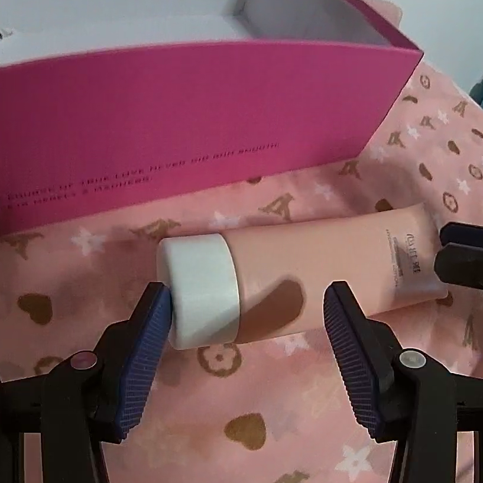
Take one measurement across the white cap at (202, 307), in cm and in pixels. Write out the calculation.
Physical span ≈ 4.1 cm
Opposite edges: (191, 237), (208, 345)
Span in the image = √((208 - 191)² + (345 - 237)²) = 109 px
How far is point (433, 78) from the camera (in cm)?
42.6
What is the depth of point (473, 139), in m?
0.355
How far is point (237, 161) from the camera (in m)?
0.222
